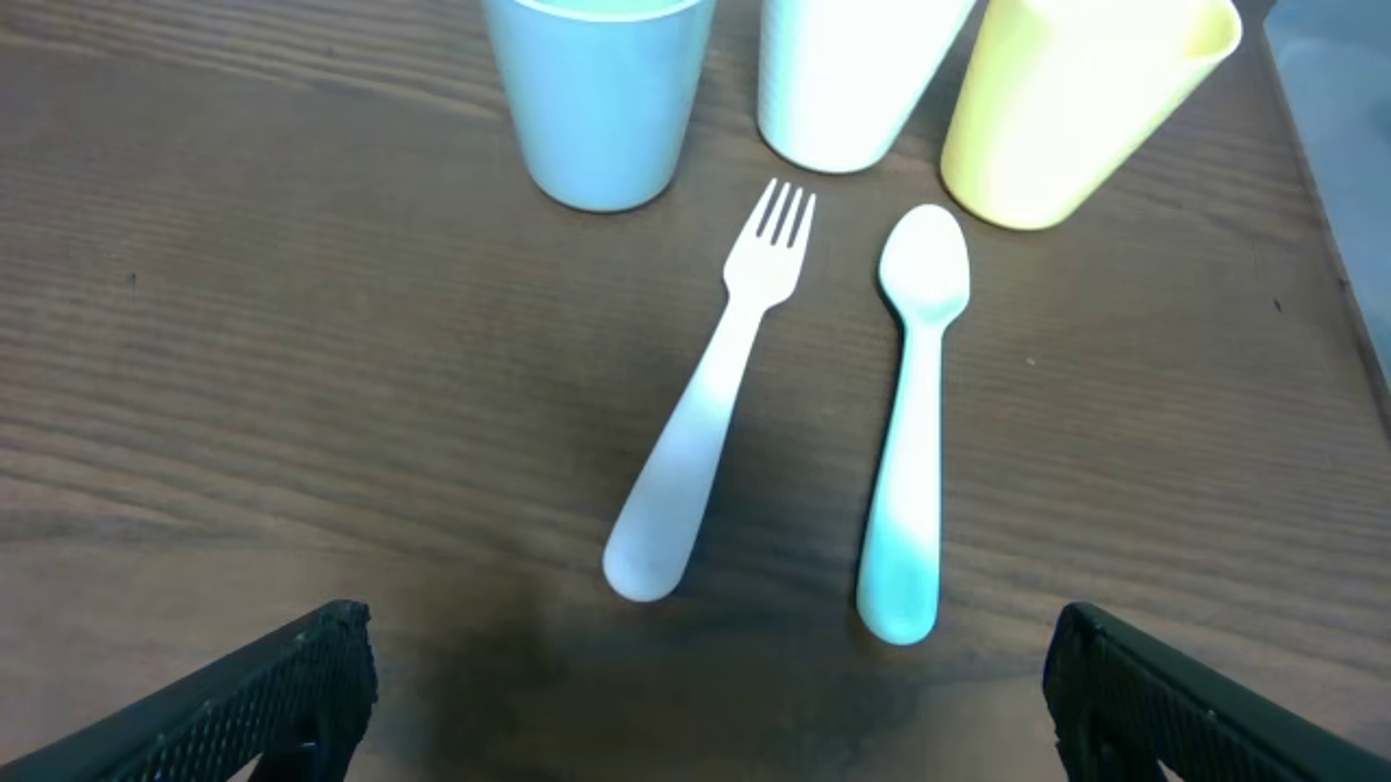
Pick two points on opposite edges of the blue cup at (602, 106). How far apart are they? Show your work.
Real span ≈ 5.9 cm
Opposite edges: (509, 106), (692, 106)
Apparent span = 692 − 509 = 183 px
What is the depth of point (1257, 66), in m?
0.369
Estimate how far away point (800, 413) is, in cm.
22.6
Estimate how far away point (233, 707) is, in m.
0.071
